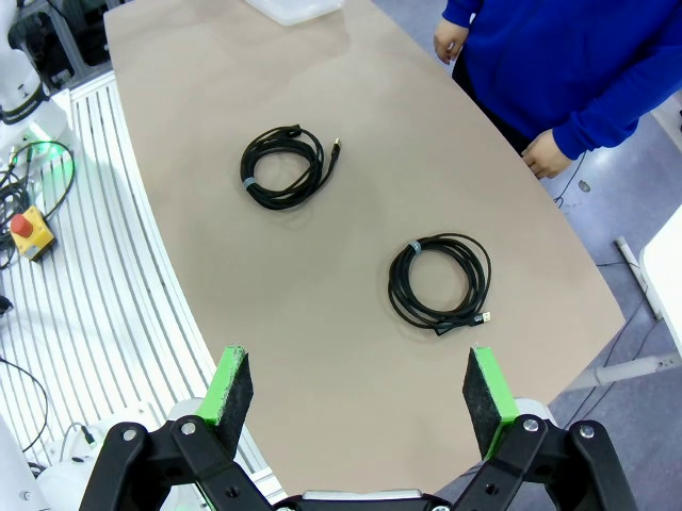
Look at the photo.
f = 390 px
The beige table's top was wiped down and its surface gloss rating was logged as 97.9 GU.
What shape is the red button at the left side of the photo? The red button is round.
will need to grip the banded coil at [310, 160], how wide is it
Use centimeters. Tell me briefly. Close to 13.1 centimeters.
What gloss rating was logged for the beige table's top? 97.9 GU
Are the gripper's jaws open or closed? The gripper's jaws are open.
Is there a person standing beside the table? Yes, a person is standing beside the table.
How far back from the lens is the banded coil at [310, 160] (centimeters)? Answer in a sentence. I'd estimate 56.2 centimeters.
